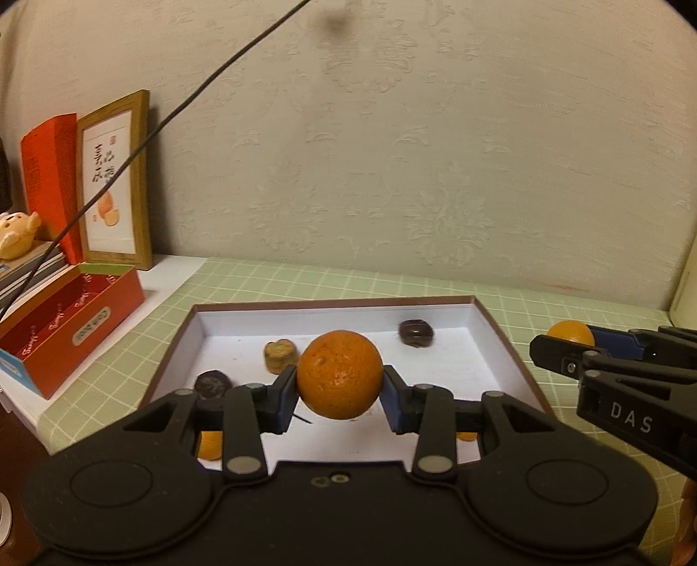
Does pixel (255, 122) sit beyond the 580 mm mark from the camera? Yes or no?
no
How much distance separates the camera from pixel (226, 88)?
434 mm
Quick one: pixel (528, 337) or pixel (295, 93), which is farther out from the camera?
pixel (295, 93)
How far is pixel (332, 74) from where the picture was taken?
398 mm
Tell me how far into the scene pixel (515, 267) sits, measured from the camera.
476 mm
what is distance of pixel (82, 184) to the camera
523 mm
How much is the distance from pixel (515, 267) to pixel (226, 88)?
563 mm
